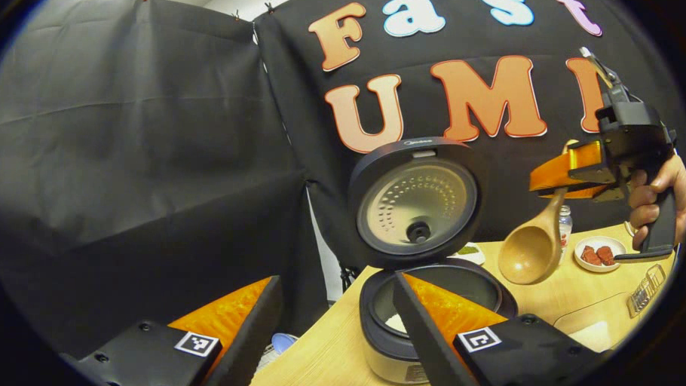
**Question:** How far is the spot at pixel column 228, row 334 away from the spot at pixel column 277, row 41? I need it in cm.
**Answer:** Around 130.2 cm, point to point.

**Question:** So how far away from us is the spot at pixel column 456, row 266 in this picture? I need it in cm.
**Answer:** About 38.1 cm from the camera.

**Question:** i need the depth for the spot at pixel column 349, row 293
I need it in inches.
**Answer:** It's 23.5 in away.

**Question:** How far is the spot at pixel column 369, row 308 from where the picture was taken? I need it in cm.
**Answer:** Around 31.0 cm.

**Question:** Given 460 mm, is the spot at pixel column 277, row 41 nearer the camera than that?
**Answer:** No.

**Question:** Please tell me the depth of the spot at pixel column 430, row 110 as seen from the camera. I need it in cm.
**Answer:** Its depth is about 71.2 cm.

